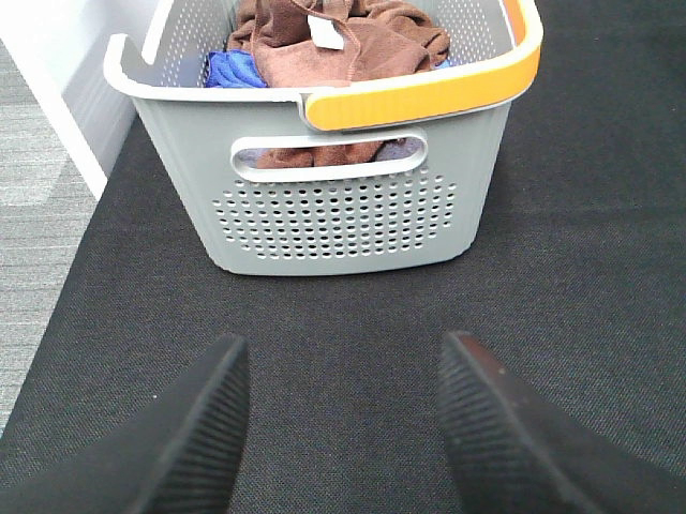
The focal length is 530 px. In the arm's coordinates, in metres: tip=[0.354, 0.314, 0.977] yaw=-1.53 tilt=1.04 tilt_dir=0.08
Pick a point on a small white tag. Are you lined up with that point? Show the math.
Small white tag: pixel (327, 32)
Spot straight below the gripper: below the picture
Error right in the picture: about -0.019 m
Error up in the picture: about 0.379 m
Picture right, in the arm's axes = (cos(yaw), sin(yaw)) = (cos(-1.53), sin(-1.53)) = (0.041, -0.999)
Picture up, in the arm's axes = (-sin(yaw), cos(yaw)) = (0.999, 0.041)
Move = error right * picture right + error up * picture up = -0.019 * (0.041, -0.999) + 0.379 * (0.999, 0.041) = (0.378, 0.035) m
Goal = tip + move = (0.354, 0.314) + (0.378, 0.035) = (0.732, 0.349) m
Length of the move = sqrt(0.378^2 + 0.035^2) = 0.380 m
Lined up (within 0.02 m)? 0.380 >= 0.02, so no
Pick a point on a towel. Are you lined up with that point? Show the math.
Towel: pixel (354, 36)
Spot straight below the gripper: below the picture
Error right in the picture: about 0.005 m
Error up in the picture: about 0.385 m
Picture right, in the arm's axes = (cos(yaw), sin(yaw)) = (cos(-1.53), sin(-1.53)) = (0.041, -0.999)
Picture up, in the arm's axes = (-sin(yaw), cos(yaw)) = (0.999, 0.041)
Move = error right * picture right + error up * picture up = 0.005 * (0.041, -0.999) + 0.385 * (0.999, 0.041) = (0.385, 0.011) m
Goal = tip + move = (0.354, 0.314) + (0.385, 0.011) = (0.739, 0.325) m
Length of the move = sqrt(0.385^2 + 0.011^2) = 0.385 m
Lined up (within 0.02 m)? 0.385 >= 0.02, so no
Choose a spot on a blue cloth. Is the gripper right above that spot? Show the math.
Blue cloth: pixel (227, 70)
Spot straight below the gripper: below the picture
Error right in the picture: about -0.115 m
Error up in the picture: about 0.382 m
Picture right, in the arm's axes = (cos(yaw), sin(yaw)) = (cos(-1.53), sin(-1.53)) = (0.041, -0.999)
Picture up, in the arm's axes = (-sin(yaw), cos(yaw)) = (0.999, 0.041)
Move = error right * picture right + error up * picture up = -0.115 * (0.041, -0.999) + 0.382 * (0.999, 0.041) = (0.377, 0.131) m
Goal = tip + move = (0.354, 0.314) + (0.377, 0.131) = (0.731, 0.445) m
Length of the move = sqrt(0.377^2 + 0.131^2) = 0.399 m
Lined up (within 0.02 m)? 0.399 >= 0.02, so no
